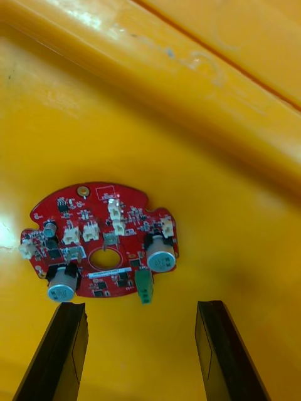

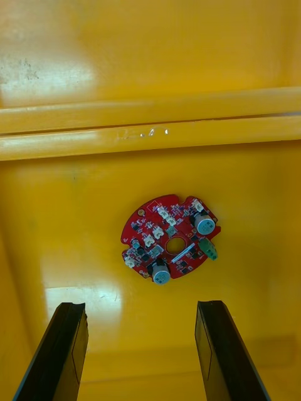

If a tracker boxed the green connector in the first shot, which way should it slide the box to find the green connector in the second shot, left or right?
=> Right.
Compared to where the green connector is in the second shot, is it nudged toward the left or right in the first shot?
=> Left.
